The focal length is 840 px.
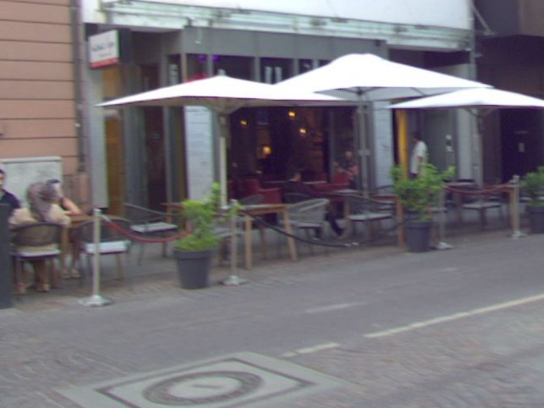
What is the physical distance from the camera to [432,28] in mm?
17076

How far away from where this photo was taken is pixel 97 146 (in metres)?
13.3

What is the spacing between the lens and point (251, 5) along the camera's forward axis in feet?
48.2

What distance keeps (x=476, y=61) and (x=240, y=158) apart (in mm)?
5551

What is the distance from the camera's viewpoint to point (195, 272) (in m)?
9.51

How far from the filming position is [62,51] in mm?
12899

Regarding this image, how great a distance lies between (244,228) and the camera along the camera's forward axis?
10650 millimetres

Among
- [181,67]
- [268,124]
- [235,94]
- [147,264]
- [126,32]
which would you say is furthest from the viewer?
[268,124]

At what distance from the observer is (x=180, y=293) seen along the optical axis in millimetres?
9628

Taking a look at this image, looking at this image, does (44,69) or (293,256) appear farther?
(44,69)

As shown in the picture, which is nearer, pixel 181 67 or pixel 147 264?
pixel 147 264

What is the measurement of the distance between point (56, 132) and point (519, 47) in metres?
10.6

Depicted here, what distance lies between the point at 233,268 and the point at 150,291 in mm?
1720

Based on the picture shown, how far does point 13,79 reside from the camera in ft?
41.2

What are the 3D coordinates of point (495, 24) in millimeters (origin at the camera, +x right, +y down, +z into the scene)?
(4733, -3698, 17292)

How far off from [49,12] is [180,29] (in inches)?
82.5

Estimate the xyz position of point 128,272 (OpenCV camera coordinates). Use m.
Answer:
(-1.79, 0.84, 11.44)

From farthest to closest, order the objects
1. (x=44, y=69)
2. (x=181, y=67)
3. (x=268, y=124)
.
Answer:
(x=268, y=124), (x=181, y=67), (x=44, y=69)

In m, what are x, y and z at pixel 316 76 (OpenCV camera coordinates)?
(0.69, -1.87, 12.74)

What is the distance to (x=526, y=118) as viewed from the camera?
19328 millimetres

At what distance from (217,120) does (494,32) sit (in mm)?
8160

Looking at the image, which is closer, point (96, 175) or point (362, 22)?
point (96, 175)

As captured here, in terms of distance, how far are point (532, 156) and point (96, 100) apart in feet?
35.1
